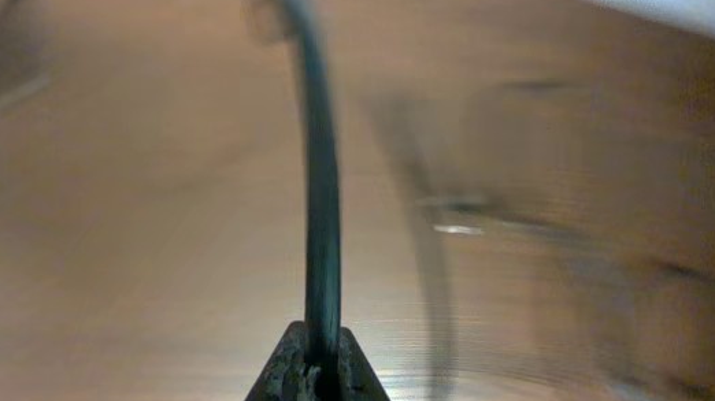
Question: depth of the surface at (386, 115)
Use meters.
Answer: about 0.373 m

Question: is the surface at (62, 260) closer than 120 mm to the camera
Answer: no

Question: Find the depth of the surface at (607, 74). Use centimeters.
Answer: about 47.1 cm

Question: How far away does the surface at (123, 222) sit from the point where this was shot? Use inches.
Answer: about 11.6 in

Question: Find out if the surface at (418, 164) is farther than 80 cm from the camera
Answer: no

